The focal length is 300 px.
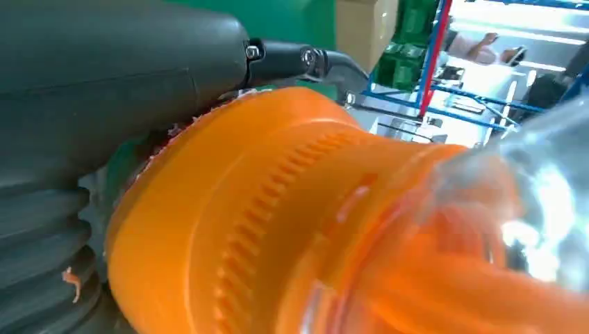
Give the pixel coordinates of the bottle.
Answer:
(278, 230)

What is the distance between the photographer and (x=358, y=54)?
2.765 feet

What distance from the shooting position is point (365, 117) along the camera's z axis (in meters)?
1.860
